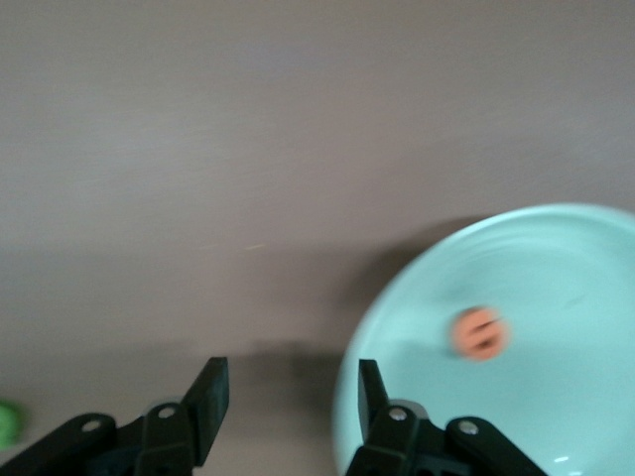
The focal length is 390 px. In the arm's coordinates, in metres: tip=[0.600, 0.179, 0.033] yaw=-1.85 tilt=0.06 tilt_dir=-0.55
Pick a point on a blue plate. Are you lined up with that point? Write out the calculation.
Blue plate: pixel (552, 265)
Spot straight below the gripper: (297, 349)
Gap right in the image ~ 0.131 m
Gap up in the image ~ 0.043 m
Image right, in the arm's axes = (cos(yaw), sin(yaw)) = (cos(-1.85), sin(-1.85)) = (-0.276, -0.961)
Image up, in the arm's axes = (-sin(yaw), cos(yaw)) = (0.961, -0.276)
Move = gap right * image right + gap up * image up = 0.131 * (-0.276, -0.961) + 0.043 * (0.961, -0.276) = (0.005, -0.138) m
Target = tip + move = (0.600, 0.179) + (0.005, -0.138) = (0.605, 0.041) m
Length of the move = sqrt(0.005**2 + (-0.138)**2) = 0.138 m
Lined up (within 0.02 m)? 0.138 >= 0.02, so no
